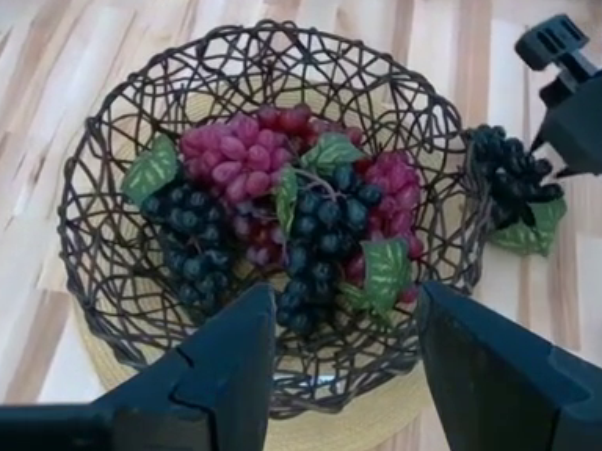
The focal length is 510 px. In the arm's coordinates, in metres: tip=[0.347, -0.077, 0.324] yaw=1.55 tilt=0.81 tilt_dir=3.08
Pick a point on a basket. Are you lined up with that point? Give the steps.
Basket: pixel (273, 63)
Spot straight below the gripper: (298, 414)
Gap right in the picture: about -0.023 m
Gap up in the picture: about 0.295 m
Picture right, in the arm's axes = (cos(yaw), sin(yaw)) = (cos(1.55), sin(1.55)) = (0.021, 1.000)
Picture up, in the arm's axes = (-sin(yaw), cos(yaw)) = (-1.000, 0.021)
Move = gap right * picture right + gap up * picture up = -0.023 * (0.021, 1.000) + 0.295 * (-1.000, 0.021) = (-0.295, -0.017) m
Target = tip + move = (0.347, -0.077) + (-0.295, -0.017) = (0.052, -0.094) m
Length of the move = sqrt((-0.295)^2 + (-0.017)^2) = 0.295 m
Lined up (within 0.02 m)? 0.295 >= 0.02, so no
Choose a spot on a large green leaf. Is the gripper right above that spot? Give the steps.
Large green leaf: pixel (524, 238)
Spot straight below the gripper: (298, 414)
Gap right in the picture: about 0.206 m
Gap up in the picture: about 0.155 m
Picture right, in the arm's axes = (cos(yaw), sin(yaw)) = (cos(1.55), sin(1.55)) = (0.021, 1.000)
Picture up, in the arm's axes = (-sin(yaw), cos(yaw)) = (-1.000, 0.021)
Move = gap right * picture right + gap up * picture up = 0.206 * (0.021, 1.000) + 0.155 * (-1.000, 0.021) = (-0.151, 0.209) m
Target = tip + move = (0.347, -0.077) + (-0.151, 0.209) = (0.196, 0.132) m
Length of the move = sqrt((-0.151)^2 + 0.209^2) = 0.258 m
Lined up (within 0.02 m)? 0.258 >= 0.02, so no
